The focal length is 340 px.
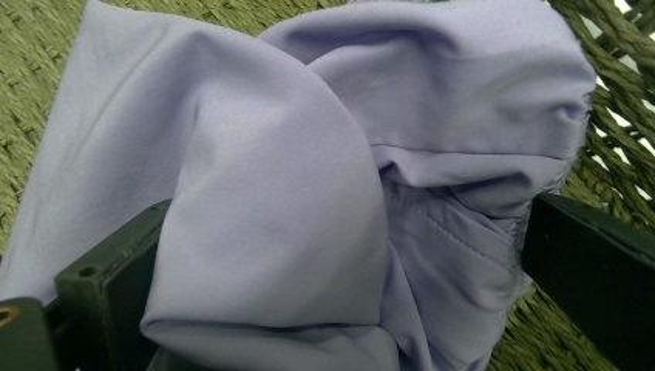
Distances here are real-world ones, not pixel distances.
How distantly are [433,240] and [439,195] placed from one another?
0.040 ft

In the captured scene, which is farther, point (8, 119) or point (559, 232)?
point (8, 119)

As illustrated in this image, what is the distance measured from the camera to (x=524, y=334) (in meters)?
0.125

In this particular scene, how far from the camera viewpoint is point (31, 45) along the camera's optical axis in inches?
5.89

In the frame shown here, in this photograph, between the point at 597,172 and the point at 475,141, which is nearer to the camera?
the point at 475,141

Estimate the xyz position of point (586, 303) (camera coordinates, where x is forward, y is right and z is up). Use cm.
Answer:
(7.1, 5.5, -2.5)

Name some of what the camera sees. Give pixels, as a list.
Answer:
- lavender cloth (309,178)

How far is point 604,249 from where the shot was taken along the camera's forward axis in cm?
6.6

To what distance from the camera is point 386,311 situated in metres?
0.089

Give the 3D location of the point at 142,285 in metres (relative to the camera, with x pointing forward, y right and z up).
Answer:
(0.066, -0.037, -0.020)

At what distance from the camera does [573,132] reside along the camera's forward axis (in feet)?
0.259

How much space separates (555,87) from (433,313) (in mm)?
64

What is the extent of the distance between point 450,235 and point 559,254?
2.4 centimetres

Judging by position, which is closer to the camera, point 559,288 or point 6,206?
point 559,288

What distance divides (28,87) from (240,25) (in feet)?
0.317

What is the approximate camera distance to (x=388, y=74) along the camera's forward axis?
8.5 centimetres

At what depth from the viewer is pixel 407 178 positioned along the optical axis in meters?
0.086

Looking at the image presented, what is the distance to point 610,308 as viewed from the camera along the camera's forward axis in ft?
0.215
